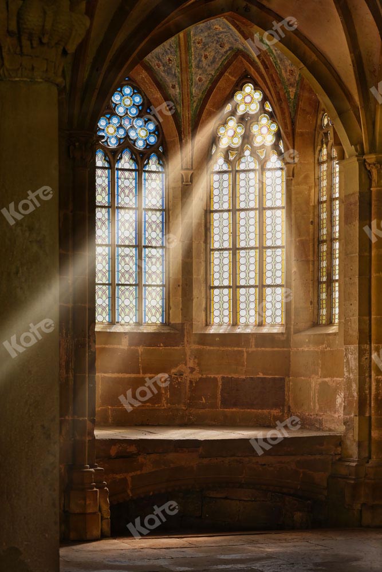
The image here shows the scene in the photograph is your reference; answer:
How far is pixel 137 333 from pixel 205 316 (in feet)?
4.06

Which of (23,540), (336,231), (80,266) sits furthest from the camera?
(336,231)

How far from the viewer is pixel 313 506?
42.1 feet

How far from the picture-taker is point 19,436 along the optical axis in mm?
5570

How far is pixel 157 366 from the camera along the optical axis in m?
15.1

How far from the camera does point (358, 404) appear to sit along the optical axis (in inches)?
483

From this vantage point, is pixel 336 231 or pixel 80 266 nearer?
pixel 80 266

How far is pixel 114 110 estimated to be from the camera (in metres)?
15.6

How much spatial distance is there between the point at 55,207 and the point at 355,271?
288 inches

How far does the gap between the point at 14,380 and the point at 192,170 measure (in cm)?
1046

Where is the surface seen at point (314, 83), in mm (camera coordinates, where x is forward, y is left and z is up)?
(12750, -1695, 2787)

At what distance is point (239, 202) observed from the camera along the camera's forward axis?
51.4ft

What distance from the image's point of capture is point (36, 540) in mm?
5500

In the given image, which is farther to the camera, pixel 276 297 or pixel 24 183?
pixel 276 297

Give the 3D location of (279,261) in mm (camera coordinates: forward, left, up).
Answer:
(15273, -1464, 411)

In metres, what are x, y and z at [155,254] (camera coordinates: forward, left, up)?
(15.59, 0.60, 0.53)

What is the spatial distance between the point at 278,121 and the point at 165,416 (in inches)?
203

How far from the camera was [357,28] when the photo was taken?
1194cm

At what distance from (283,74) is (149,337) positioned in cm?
477

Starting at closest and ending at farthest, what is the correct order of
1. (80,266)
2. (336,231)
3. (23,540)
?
(23,540), (80,266), (336,231)

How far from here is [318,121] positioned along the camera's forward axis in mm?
14977

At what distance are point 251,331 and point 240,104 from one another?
3.91m

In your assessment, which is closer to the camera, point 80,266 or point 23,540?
point 23,540
